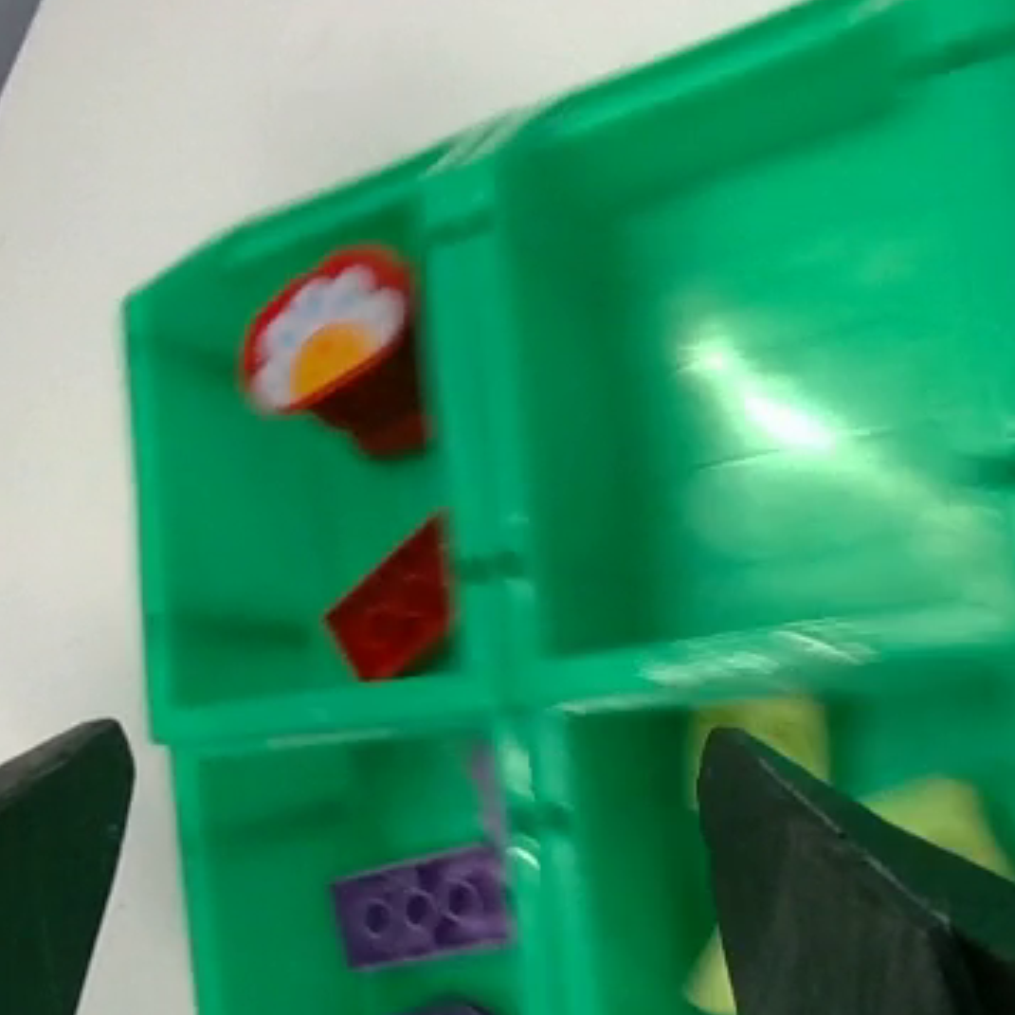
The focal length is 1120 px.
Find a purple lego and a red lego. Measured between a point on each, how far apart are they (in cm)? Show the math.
Purple lego: pixel (430, 905), depth ≈ 34.8 cm
Red lego: pixel (390, 621), depth ≈ 35.1 cm
Gap in the image plane ≈ 8.9 cm
Depth gap = 35.1 - 34.8 = 0.3 cm
Total distance = √(gap in the image plane² + depth gap²) = √(8.9² + 0.3²) = 8.9 cm
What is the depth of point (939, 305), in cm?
29.4
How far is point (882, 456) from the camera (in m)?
0.30
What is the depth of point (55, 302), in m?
0.47
